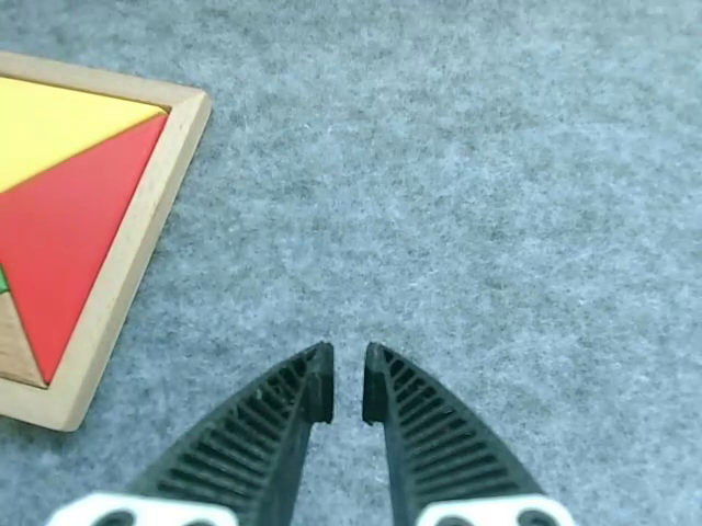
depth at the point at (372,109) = 0.185 m
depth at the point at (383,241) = 0.167 m
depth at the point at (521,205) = 0.169 m
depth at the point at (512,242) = 0.165 m
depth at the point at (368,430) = 0.148 m
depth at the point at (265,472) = 0.084 m
